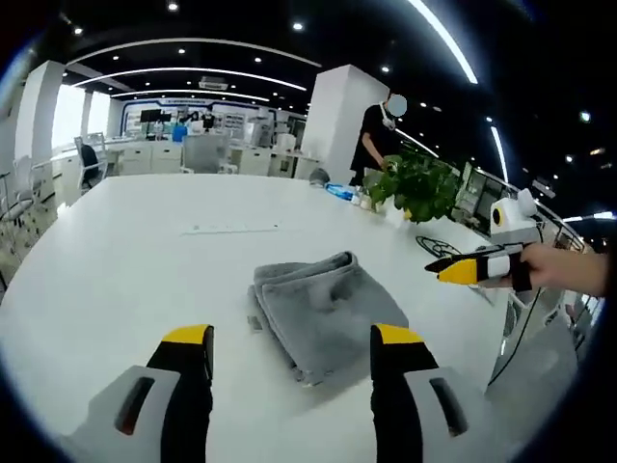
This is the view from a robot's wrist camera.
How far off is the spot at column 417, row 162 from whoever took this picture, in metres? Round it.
approximately 0.66 metres
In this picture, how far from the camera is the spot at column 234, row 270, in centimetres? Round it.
approximately 33 centimetres
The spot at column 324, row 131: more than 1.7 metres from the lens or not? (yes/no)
yes
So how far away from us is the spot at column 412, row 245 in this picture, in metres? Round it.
approximately 0.63 metres
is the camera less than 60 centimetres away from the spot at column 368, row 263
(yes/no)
yes
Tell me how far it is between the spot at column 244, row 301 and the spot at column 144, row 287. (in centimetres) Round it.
approximately 16 centimetres
